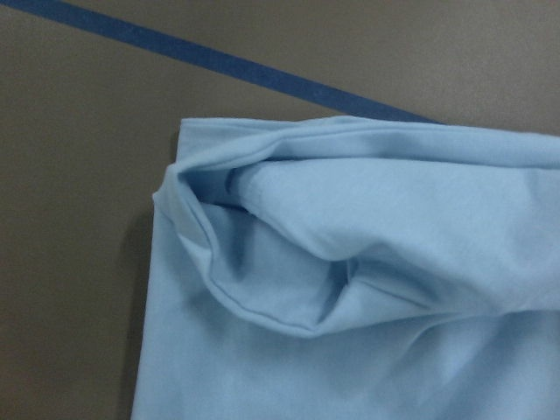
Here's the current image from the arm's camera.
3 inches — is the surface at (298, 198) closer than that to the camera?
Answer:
No
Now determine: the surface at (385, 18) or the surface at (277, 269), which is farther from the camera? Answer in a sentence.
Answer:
Seen from the camera, of the surface at (385, 18) and the surface at (277, 269) the further one is the surface at (385, 18).
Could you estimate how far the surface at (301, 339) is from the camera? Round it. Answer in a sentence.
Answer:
The range from the camera to the surface at (301, 339) is 7 inches.
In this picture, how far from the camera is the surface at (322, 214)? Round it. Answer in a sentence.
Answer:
The surface at (322, 214) sits 6 inches from the camera.
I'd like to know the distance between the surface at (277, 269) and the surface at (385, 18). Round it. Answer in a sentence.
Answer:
The actual distance between the surface at (277, 269) and the surface at (385, 18) is close to 5 inches.
